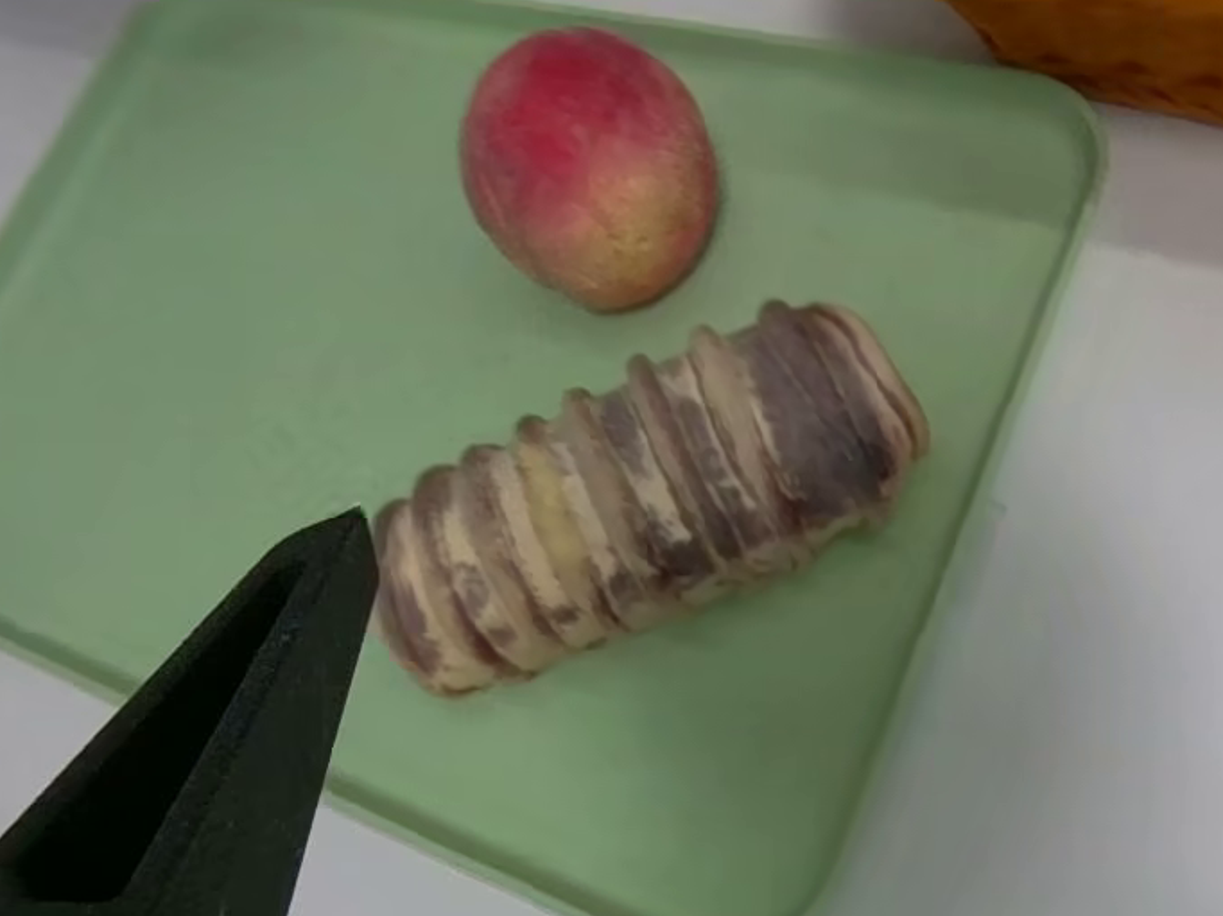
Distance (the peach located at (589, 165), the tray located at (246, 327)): 0.161 meters
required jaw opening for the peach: 0.073 meters
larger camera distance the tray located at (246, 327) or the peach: the tray
